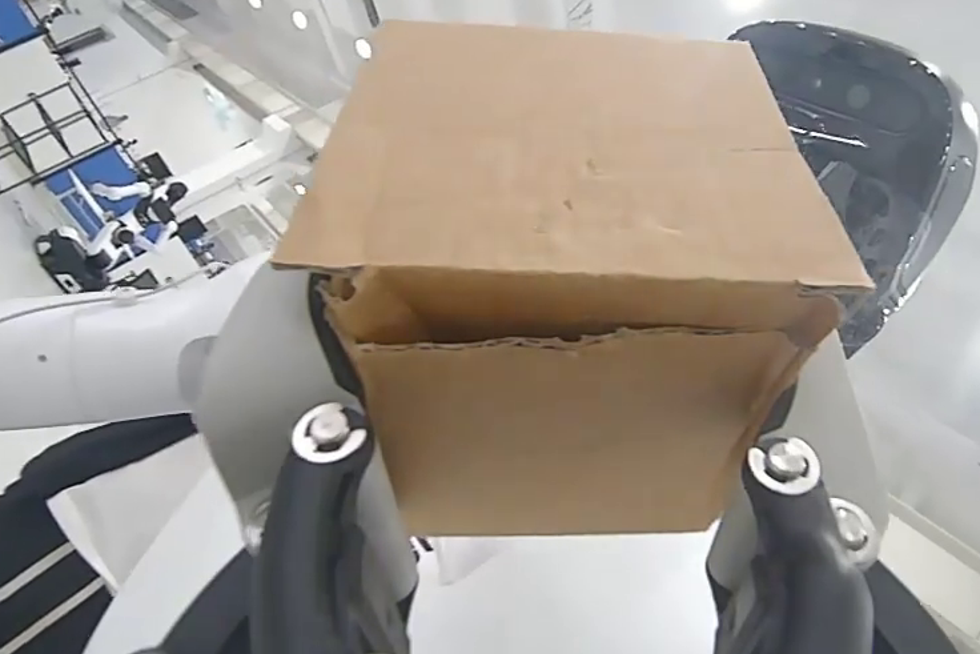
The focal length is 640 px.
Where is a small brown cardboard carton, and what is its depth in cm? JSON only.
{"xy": [582, 253], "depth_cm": 9.0}
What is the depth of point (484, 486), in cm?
12.5
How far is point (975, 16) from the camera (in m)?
5.485
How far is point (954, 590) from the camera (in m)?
7.087
